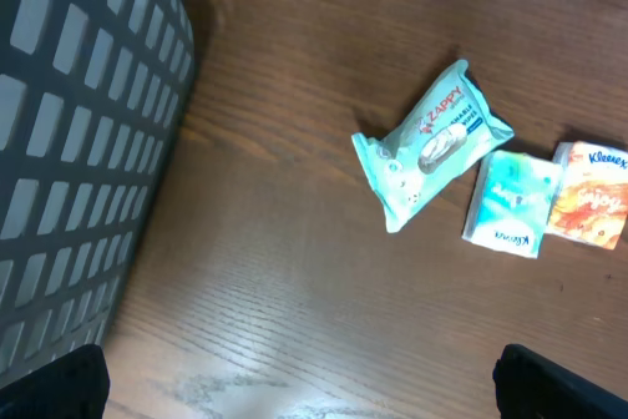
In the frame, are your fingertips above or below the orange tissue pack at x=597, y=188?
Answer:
Below.
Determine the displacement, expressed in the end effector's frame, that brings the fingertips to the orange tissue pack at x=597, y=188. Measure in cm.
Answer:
22.2 centimeters to the right; 3.4 centimeters down; 20.9 centimeters forward.
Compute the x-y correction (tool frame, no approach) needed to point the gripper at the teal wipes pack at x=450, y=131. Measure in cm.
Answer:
11.2 centimeters to the right; 0.4 centimeters up.
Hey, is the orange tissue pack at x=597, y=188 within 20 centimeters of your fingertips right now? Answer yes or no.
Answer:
No.
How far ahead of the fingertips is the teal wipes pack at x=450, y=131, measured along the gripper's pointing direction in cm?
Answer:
~22.6 centimeters.
